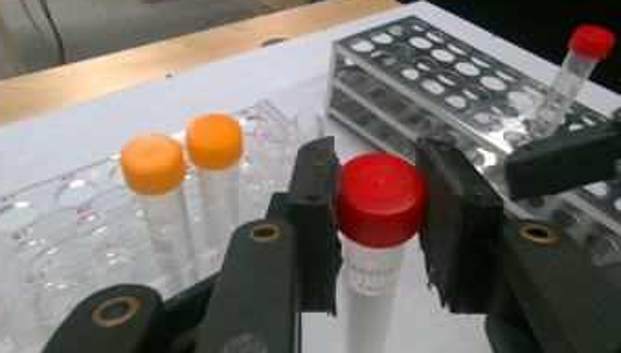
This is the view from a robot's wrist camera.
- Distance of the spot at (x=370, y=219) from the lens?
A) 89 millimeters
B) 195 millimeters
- A) 89 millimeters
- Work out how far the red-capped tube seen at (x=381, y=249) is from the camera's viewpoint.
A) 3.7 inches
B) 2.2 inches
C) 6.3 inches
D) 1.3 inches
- A) 3.7 inches
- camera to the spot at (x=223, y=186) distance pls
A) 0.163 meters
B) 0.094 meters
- A) 0.163 meters
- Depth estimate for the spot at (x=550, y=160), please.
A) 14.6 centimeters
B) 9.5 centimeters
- A) 14.6 centimeters
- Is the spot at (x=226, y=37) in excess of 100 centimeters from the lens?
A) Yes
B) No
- B) No
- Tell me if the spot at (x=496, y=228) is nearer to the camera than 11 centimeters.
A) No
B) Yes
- B) Yes
